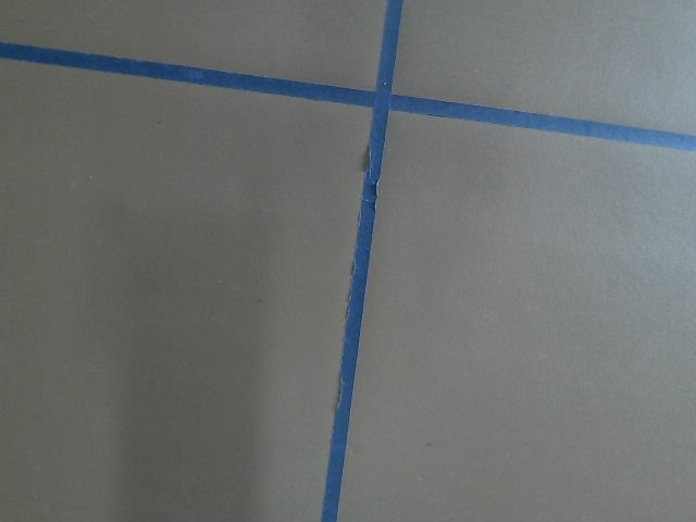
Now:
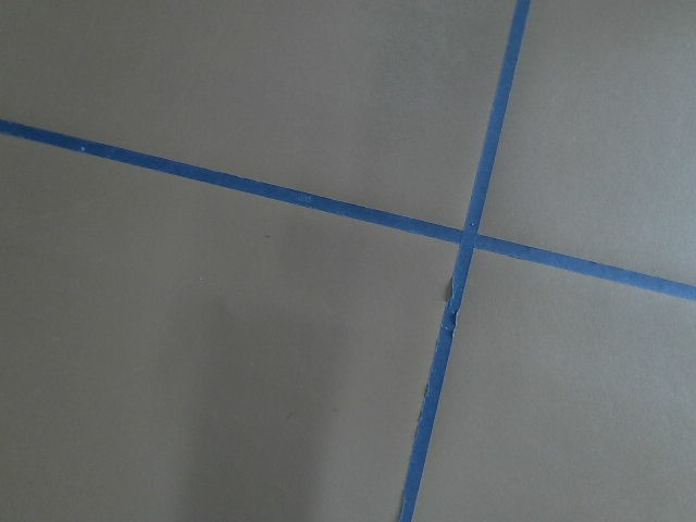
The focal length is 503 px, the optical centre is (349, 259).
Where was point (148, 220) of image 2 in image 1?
[21, 119]
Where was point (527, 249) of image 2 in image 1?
[446, 105]
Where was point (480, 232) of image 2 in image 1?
[394, 91]
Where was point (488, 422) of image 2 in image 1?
[421, 292]
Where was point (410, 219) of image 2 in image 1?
[316, 85]
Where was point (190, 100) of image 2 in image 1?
out of view
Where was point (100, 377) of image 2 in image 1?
out of view
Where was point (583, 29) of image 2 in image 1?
out of view
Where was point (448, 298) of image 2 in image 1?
[367, 168]
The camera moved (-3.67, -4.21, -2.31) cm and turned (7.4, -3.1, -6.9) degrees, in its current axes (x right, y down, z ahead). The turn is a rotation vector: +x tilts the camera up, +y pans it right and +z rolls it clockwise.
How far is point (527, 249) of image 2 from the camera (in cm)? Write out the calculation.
Same point in image 1: (446, 105)
Lens distortion: small
Without the rotation = (446, 105) rotated by (-7.4, 3.1, 6.9) degrees = (485, 186)
Parallax in y = 186 - 249 = -63 px
Pixels from centre = 186 - 259 = -73 px
Depth = (focal length * move down - pixels from centre * move ahead) / parallax = (503 * (-4.21) - (-73) * (-2.31)) / (-63) = (-2117.63 - 168.63) / (-63) = -2286.26 / (-63) = 36.3 cm
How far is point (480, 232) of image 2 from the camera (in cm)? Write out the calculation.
Same point in image 1: (394, 91)
Lens distortion: small
Without the rotation = (394, 91) rotated by (-7.4, 3.1, 6.9) degrees = (435, 168)
Parallax in y = 168 - 232 = -64 px
Pixels from centre = 168 - 259 = -91 px
Depth = (focal length * move down - pixels from centre * move ahead) / parallax = (503 * (-4.21) - (-91) * (-2.31)) / (-64) = (-2117.63 - 210.21) / (-64) = -2327.84 / (-64) = 36.4 cm
